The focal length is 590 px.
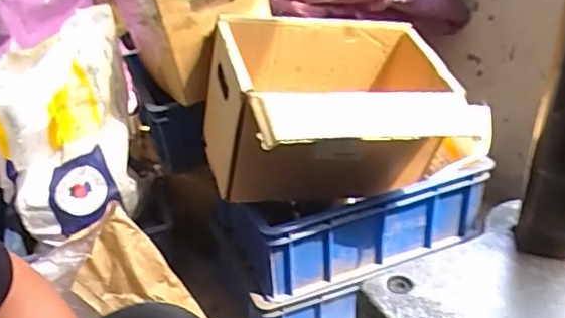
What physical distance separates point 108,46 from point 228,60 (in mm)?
323

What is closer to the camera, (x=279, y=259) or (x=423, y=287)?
(x=423, y=287)

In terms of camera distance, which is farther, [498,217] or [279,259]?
[279,259]

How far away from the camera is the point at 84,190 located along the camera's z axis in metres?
1.018

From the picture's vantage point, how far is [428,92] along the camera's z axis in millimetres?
808

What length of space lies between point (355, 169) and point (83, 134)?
1.592ft

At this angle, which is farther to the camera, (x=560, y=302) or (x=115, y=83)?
(x=115, y=83)

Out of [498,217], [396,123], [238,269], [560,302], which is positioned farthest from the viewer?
[238,269]

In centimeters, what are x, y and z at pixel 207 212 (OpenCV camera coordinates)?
(-13.9, 10.0, 109.0)

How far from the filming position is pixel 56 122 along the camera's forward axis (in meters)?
0.993

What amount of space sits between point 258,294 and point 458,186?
35.7 centimetres

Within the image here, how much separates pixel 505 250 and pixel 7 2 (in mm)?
1169

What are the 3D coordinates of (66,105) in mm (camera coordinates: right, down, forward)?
(-371, -93, 1001)

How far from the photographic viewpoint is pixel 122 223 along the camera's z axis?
766mm

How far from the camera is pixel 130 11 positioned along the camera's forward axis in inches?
40.66

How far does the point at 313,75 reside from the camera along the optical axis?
3.142 ft

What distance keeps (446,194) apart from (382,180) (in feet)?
0.442

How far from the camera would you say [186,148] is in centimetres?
101.2

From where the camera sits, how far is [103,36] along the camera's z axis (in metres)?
1.010

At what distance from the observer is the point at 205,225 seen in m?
1.096

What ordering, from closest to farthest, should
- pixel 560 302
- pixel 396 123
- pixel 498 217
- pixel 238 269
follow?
1. pixel 560 302
2. pixel 498 217
3. pixel 396 123
4. pixel 238 269

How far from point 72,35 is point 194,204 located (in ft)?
1.220

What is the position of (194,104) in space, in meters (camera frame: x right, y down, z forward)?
(-0.144, -0.090, 0.969)
